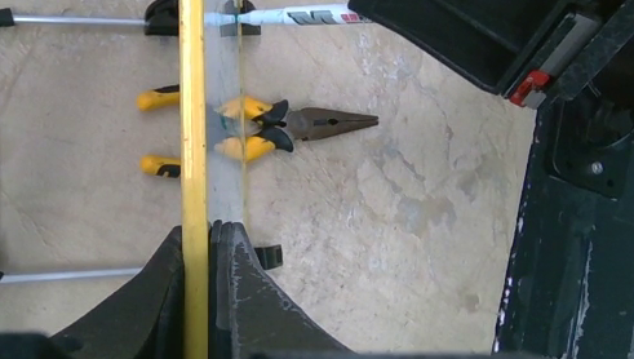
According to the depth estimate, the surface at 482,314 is sixteen inches from the camera.
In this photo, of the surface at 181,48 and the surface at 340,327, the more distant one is the surface at 340,327.
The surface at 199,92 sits five inches from the camera.
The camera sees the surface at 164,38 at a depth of thirteen inches.
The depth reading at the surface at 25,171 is twelve inches.
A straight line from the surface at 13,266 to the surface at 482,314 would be twelve inches long.
